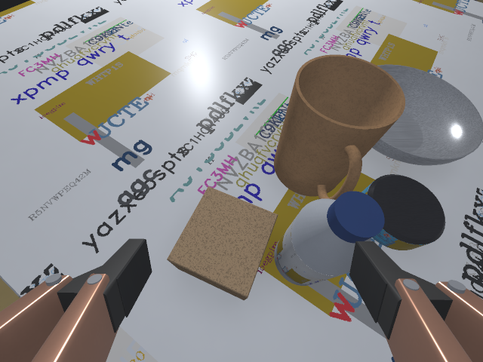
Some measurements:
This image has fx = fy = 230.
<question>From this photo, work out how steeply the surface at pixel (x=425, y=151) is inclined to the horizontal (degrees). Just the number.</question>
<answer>26</answer>
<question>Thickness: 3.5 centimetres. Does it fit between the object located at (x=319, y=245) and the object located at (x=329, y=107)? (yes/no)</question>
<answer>no</answer>
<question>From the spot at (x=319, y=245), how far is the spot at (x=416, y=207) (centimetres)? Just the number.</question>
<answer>17.2</answer>
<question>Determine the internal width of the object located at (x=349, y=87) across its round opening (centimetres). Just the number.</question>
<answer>9.1</answer>
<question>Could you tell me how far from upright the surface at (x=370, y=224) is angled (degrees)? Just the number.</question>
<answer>90</answer>
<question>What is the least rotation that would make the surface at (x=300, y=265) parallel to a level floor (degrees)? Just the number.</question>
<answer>90</answer>
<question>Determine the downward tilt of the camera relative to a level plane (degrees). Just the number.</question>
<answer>61</answer>
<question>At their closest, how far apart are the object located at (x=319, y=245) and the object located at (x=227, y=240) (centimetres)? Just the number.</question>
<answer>1.2</answer>
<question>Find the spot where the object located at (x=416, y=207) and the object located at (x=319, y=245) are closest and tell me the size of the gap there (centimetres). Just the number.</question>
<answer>5.7</answer>
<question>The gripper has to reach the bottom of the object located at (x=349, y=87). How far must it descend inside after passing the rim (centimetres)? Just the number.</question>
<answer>12.4</answer>
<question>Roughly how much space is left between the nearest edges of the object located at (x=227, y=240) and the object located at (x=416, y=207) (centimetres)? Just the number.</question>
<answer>10.9</answer>
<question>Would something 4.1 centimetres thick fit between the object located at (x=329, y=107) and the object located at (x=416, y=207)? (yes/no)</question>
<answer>no</answer>
